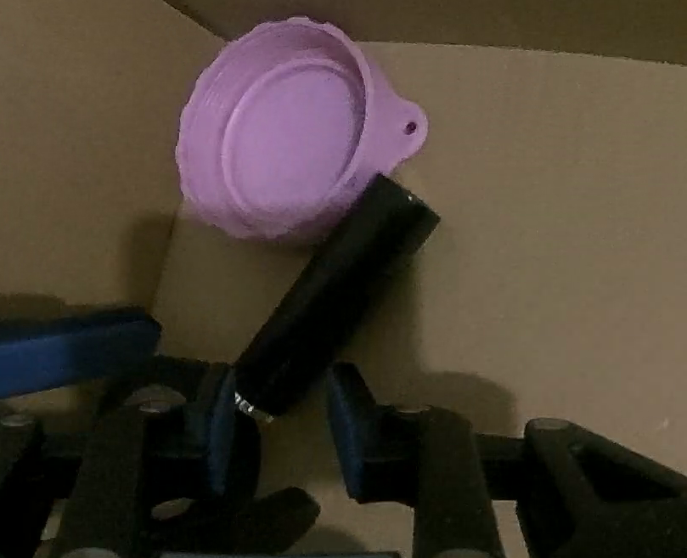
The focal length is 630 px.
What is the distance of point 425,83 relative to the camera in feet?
0.64

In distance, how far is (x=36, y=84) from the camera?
17.4cm

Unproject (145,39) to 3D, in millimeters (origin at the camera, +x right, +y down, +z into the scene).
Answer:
(-68, -83, 200)

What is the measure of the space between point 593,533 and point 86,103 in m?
0.19

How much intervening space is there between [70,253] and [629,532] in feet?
0.61

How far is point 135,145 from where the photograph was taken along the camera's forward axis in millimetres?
209

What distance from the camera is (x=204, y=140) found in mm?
210

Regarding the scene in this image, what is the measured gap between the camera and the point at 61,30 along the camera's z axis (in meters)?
0.18

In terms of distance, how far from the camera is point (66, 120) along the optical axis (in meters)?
0.18

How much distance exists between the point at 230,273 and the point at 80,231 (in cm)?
5.5

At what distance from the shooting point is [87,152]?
0.20 meters

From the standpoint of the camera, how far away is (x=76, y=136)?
190 millimetres

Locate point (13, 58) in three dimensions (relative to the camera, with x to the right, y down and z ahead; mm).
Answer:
(-100, -67, 165)

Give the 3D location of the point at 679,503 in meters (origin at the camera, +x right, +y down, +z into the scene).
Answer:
(0.042, 0.028, 0.067)

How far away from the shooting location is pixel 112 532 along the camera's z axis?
63 millimetres
